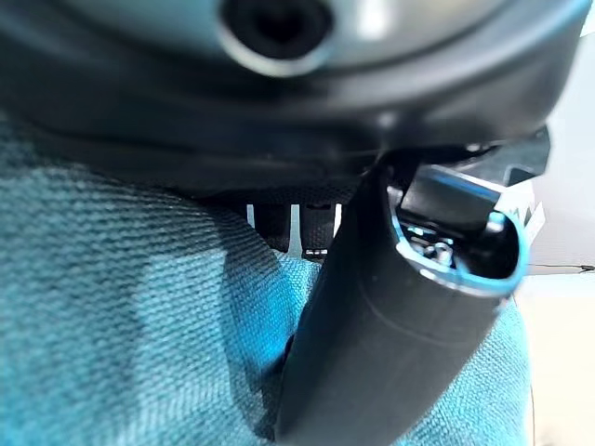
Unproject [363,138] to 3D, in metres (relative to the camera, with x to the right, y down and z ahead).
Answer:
(0.011, -0.021, 0.061)

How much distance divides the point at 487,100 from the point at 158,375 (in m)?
0.094

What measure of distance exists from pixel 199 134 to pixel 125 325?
0.047m

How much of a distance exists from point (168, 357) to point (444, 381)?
72 millimetres

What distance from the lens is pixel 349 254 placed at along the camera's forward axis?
7.1cm

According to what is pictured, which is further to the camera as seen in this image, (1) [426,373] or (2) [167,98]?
(1) [426,373]

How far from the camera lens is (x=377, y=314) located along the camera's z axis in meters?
0.066

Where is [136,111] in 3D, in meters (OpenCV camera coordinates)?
(-0.033, -0.023, 0.053)

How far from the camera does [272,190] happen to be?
3.30 inches

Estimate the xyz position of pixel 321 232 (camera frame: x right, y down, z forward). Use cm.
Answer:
(0.5, -0.1, 14.0)

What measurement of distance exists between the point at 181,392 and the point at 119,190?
5.3 centimetres

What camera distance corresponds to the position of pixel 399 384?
0.248 ft

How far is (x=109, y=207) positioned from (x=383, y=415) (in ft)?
0.301

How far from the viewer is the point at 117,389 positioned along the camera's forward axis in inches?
2.41

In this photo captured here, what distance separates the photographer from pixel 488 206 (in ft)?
0.227

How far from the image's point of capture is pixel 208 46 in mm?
46

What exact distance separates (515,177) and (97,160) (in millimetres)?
100

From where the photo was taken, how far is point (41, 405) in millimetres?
50

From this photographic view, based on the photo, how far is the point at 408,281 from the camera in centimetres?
6.0
